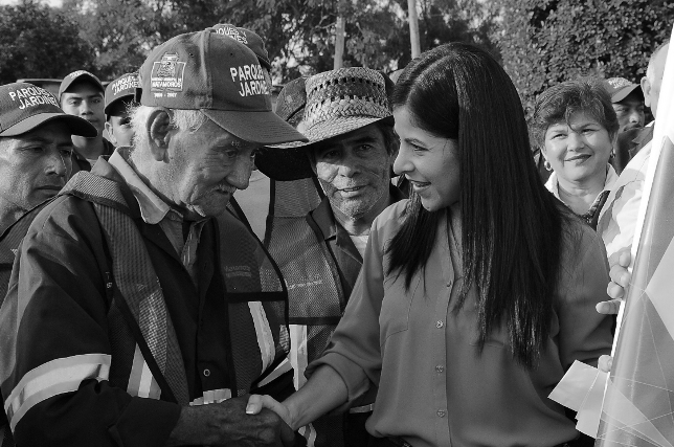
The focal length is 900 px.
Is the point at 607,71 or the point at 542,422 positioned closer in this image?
the point at 542,422

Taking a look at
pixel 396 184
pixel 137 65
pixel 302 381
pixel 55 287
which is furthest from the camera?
pixel 137 65

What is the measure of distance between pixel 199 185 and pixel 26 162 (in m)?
1.46

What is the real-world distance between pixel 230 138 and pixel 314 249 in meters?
0.94

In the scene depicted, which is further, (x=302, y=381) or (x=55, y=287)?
(x=302, y=381)

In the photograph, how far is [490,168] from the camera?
2446mm

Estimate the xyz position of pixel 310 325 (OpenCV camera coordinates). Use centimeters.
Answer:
(-10, 36, 323)

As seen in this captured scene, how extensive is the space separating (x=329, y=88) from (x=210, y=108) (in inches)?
43.2

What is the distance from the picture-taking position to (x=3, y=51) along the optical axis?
23.8m

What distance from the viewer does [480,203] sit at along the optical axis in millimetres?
2462

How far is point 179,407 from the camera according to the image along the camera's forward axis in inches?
88.6

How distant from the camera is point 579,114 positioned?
4394 mm

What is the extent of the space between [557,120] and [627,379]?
263cm

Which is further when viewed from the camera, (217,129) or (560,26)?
(560,26)

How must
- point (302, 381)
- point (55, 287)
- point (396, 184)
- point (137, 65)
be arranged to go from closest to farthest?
point (55, 287), point (302, 381), point (396, 184), point (137, 65)

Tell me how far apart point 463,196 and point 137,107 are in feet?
3.13

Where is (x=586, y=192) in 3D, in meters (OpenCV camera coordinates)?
(1.25, -0.16, 4.54)

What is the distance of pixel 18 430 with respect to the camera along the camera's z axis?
2.14 meters

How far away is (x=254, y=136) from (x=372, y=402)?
1.06 m

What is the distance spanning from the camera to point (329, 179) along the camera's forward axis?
3.44 metres

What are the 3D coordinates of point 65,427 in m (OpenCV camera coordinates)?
(-0.64, 0.48, 2.11)

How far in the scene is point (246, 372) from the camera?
256 cm

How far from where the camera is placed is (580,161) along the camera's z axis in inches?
174
